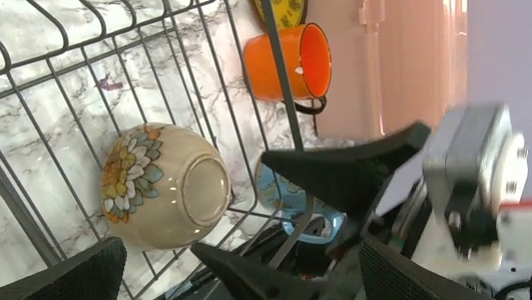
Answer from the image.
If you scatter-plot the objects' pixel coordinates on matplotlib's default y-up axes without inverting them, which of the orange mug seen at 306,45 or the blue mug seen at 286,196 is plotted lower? the orange mug
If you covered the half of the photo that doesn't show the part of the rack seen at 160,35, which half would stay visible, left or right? left
